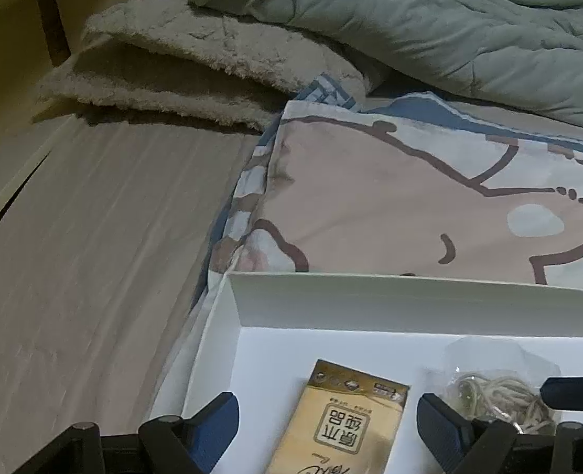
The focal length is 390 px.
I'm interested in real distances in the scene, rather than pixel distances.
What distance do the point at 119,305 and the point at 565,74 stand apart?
2.324ft

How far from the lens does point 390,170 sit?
37.6cm

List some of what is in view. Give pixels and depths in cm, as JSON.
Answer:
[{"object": "cartoon-print cover", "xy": [434, 200], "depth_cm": 35.5}, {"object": "tissue pack", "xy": [337, 433], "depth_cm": 17.2}]

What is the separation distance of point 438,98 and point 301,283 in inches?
14.23

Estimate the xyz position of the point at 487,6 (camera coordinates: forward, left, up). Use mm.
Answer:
(581, -345, 459)

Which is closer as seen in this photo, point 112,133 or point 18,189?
point 18,189

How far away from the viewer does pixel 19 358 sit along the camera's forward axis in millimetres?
259

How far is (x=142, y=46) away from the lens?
1.539ft

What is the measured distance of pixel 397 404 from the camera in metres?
0.182

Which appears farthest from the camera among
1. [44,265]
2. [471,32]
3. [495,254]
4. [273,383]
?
[471,32]

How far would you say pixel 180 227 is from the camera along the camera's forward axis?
0.366 metres

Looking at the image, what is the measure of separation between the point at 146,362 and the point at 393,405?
176 millimetres

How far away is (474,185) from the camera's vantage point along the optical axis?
36.8cm

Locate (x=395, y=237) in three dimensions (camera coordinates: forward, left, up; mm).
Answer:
(320, -86, 1)

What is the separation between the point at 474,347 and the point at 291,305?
12.4cm

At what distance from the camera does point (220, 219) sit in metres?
0.364

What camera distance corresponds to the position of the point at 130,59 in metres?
0.505

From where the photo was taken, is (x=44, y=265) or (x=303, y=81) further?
(x=303, y=81)
